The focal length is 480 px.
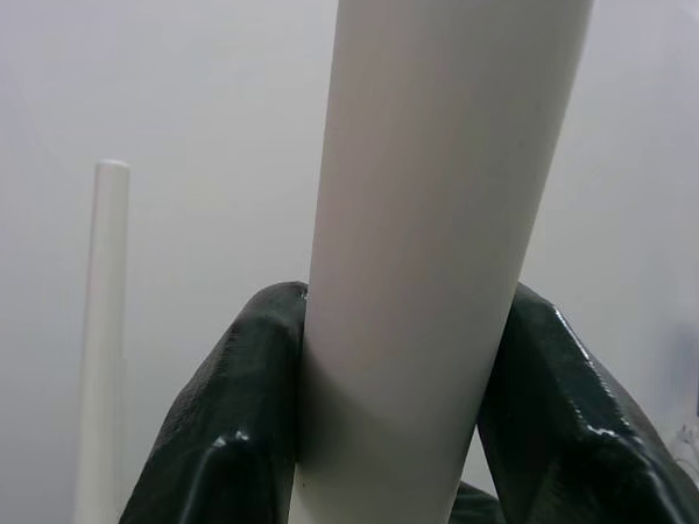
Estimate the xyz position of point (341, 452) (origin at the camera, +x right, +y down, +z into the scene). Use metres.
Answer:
(-0.001, 0.030, 0.073)

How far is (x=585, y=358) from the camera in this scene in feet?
0.21

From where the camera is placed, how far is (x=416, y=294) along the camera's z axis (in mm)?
63

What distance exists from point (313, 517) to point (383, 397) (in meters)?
0.03

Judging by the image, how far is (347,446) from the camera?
7.3 cm

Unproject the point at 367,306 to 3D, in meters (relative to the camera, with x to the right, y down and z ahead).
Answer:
(0.002, 0.006, 0.065)

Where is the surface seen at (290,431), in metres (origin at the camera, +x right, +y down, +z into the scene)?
(-0.009, 0.025, 0.071)

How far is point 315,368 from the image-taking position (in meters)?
0.07

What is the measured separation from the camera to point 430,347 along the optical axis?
0.07 meters

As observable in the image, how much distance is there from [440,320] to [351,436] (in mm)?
23

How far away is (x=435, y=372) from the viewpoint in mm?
67

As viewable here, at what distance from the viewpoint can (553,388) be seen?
0.06 meters

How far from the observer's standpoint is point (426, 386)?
2.65 inches

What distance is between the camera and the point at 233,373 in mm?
62

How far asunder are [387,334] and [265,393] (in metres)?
0.02

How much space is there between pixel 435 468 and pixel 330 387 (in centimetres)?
2.2

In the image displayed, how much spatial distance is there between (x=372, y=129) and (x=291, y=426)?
45 millimetres
